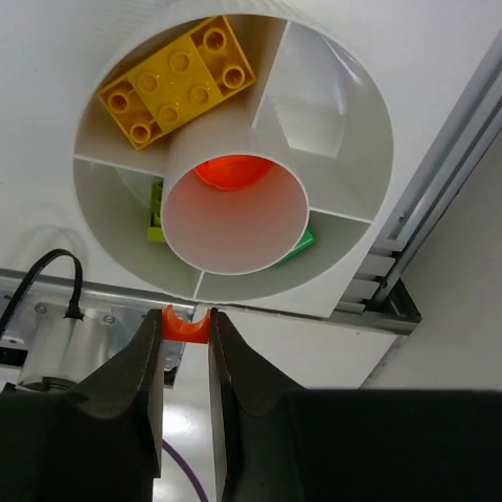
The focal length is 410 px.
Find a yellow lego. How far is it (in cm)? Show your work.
Pixel: (202, 68)
Opposite edges: (115, 120), (238, 46)
Size in pixels = √((238 - 115)² + (120 - 46)²) = 144 px
True size ≈ 6.2 cm
Depth = focal length · true size / size in pixels = 410 · 6.2 / 144 = 17.7 cm
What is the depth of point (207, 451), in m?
0.53
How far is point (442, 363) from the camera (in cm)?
33.7
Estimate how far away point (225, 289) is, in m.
0.24
